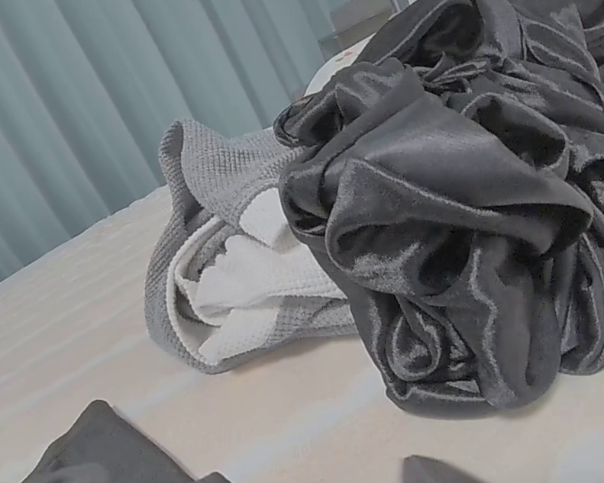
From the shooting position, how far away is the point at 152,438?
0.162 metres

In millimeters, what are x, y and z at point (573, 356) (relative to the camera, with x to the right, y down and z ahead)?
(91, 36, 116)

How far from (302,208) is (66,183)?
4.239 ft

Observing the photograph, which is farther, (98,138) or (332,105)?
(98,138)

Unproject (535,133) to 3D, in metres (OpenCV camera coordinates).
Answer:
(0.079, -0.036, 0.123)

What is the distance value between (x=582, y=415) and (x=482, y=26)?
0.648 ft

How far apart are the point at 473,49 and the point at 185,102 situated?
1200 mm

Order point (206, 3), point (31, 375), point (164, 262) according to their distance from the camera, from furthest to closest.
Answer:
point (206, 3) > point (31, 375) > point (164, 262)

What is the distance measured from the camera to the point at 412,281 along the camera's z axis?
10.9cm

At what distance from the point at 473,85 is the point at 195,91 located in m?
1.240

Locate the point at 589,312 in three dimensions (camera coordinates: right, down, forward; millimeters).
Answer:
(94, 21, 114)

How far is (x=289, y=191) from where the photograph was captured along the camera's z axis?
14.5 centimetres

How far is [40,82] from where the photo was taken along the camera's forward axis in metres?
1.057

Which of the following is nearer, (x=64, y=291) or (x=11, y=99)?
(x=64, y=291)

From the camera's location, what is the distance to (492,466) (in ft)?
0.333

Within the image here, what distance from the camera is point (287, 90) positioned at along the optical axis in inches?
55.62

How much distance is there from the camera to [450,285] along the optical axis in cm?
10.6

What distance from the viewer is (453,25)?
20.4 cm

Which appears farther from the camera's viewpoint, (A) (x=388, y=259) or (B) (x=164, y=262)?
(B) (x=164, y=262)

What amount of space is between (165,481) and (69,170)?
1292 millimetres

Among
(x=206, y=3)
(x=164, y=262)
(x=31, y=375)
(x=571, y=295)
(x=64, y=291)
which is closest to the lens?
(x=571, y=295)

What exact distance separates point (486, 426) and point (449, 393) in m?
0.017

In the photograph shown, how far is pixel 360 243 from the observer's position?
4.31 inches
